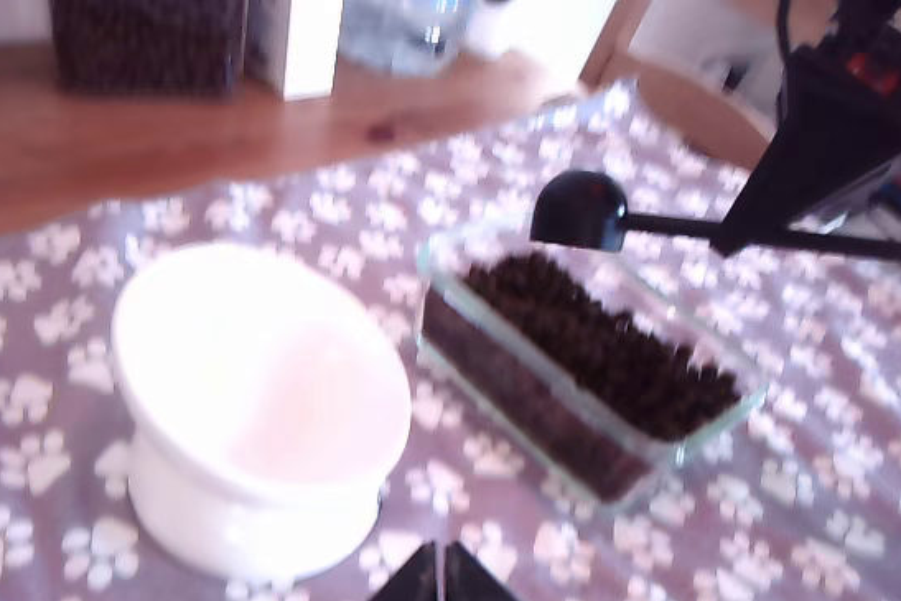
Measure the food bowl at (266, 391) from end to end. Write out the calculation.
True size ≈ 15.0 cm
Edges: (247, 249), (285, 580)
Size in the image = √((285 − 247)² + (580 − 249)²) = 333 px
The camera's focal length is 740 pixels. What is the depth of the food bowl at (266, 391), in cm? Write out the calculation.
Depth = focal length × true size ÷ size in the image = 740 × 15.0 ÷ 333 = 33.3 cm
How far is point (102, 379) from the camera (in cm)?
37.8
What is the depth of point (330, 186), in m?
0.562
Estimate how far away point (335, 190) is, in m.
0.560
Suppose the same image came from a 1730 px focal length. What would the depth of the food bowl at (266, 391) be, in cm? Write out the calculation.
Depth = focal length × true size ÷ size in the image = 1730 × 15.0 ÷ 333 = 77.9 cm
